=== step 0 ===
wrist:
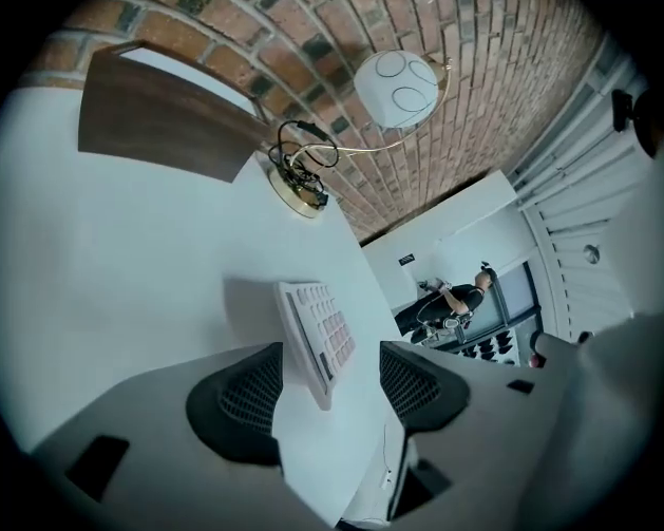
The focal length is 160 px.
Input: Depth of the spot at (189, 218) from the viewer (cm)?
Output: Approximately 12.8 centimeters.
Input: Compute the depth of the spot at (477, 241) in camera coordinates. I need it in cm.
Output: Approximately 145.5 centimeters.
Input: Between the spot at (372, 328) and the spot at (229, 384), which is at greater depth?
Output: The spot at (372, 328).
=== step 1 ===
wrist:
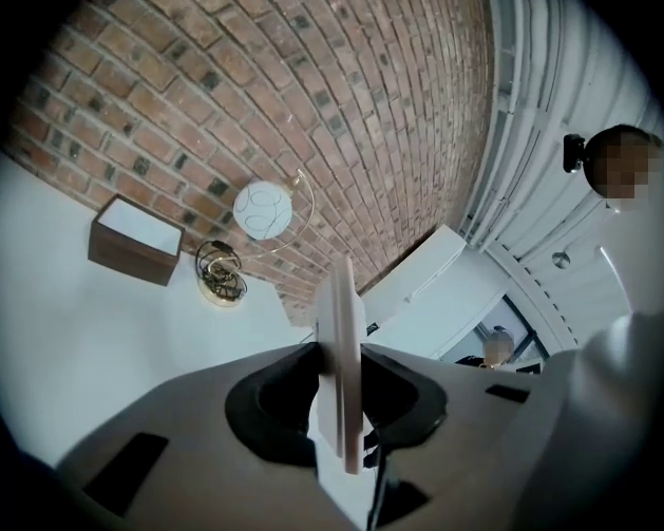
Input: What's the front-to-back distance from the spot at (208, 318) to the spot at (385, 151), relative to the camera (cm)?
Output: Approximately 16.9 centimeters.
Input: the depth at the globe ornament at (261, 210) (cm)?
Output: Approximately 29.6 centimeters.
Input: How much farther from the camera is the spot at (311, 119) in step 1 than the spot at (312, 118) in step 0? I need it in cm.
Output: 5.5 centimeters.
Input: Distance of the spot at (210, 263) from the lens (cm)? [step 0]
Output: Approximately 13.2 centimeters.
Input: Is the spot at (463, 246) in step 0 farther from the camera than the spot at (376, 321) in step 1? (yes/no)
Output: Yes.
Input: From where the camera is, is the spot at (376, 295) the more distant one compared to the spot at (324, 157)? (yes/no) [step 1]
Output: Yes.
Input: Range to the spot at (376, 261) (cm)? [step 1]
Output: Approximately 116.3 centimeters.
